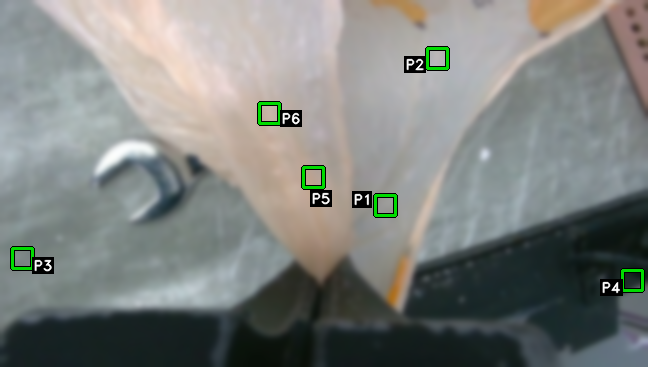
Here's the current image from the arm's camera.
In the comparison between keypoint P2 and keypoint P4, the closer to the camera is keypoint P2.
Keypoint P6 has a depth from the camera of 133 mm.
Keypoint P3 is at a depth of 219 mm.
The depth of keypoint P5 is 126 mm.
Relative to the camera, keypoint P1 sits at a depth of 187 mm.
